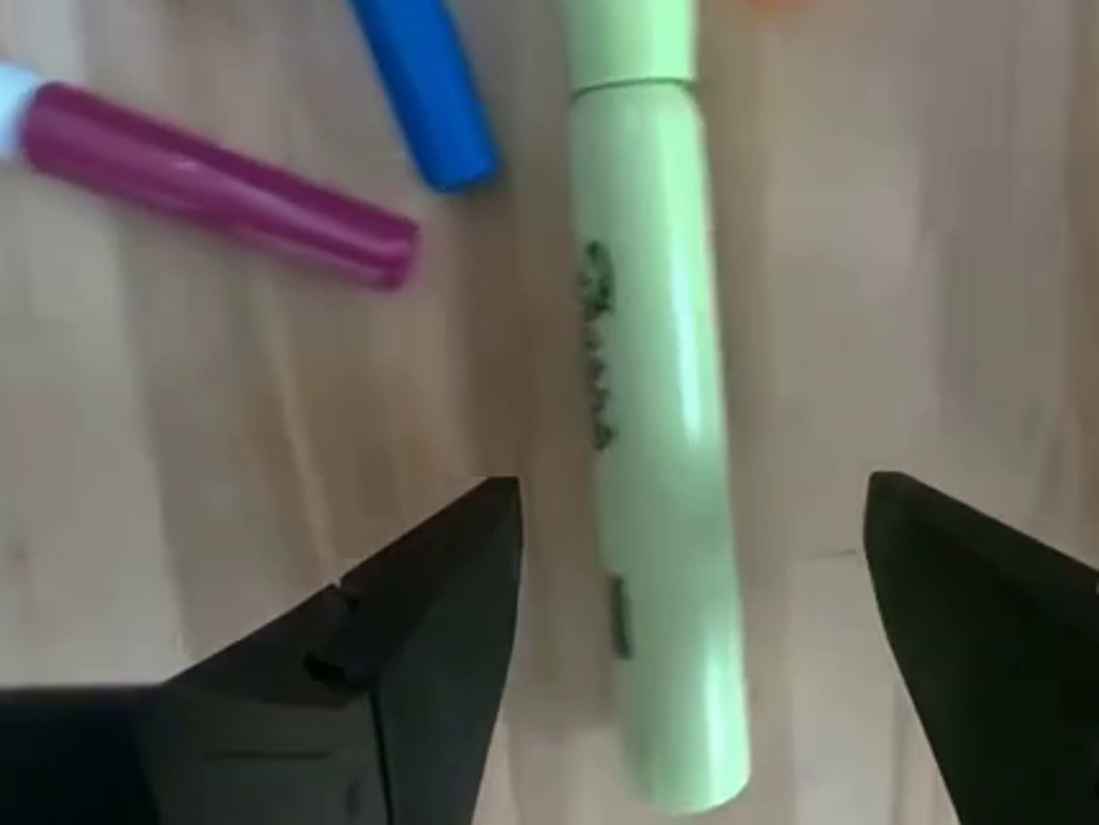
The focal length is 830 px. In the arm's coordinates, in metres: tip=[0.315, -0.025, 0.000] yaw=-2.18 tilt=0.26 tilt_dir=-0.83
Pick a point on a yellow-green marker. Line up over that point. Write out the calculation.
Yellow-green marker: pixel (649, 416)
Where the gripper would land: (704, 506)
Error right in the image ≈ -0.008 m
Error up in the image ≈ 0.013 m
Image right, in the arm's axes = (cos(yaw), sin(yaw)) = (cos(-2.18), sin(-2.18)) = (-0.572, -0.820)
Image up, in the arm's axes = (-sin(yaw), cos(yaw)) = (0.820, -0.572)
Move = error right * image right + error up * image up = -0.008 * (-0.572, -0.820) + 0.013 * (0.820, -0.572) = (0.015, -0.001) m
Target = tip + move = (0.315, -0.025) + (0.015, -0.001) = (0.330, -0.026) m
Length of the move = sqrt(0.015^2 + (-0.001)^2) = 0.015 m
Lined up before moving (within 0.02 m)? 0.015 < 0.02, so yes
